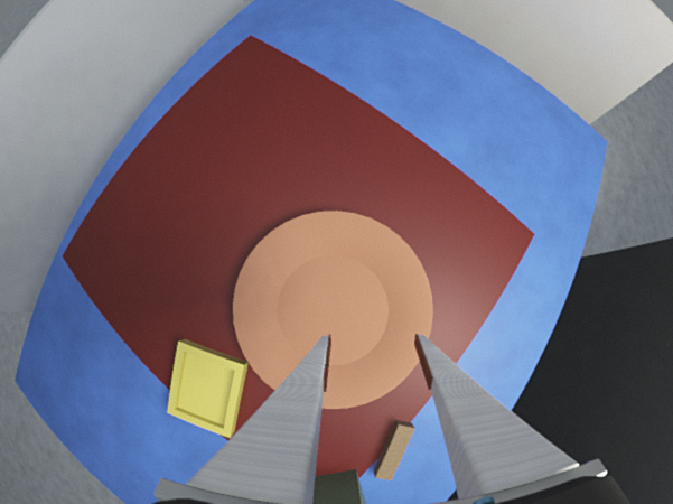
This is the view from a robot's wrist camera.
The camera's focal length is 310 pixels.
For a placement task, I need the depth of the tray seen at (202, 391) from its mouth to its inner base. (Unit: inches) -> ~0.3 in
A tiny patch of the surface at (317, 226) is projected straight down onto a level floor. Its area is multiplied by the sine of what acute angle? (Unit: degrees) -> ~74 deg
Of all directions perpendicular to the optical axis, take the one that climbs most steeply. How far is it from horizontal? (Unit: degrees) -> ~7 deg
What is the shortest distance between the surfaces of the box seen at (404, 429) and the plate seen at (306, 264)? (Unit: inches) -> ~1.4 in
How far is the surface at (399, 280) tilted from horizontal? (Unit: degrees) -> ~19 deg
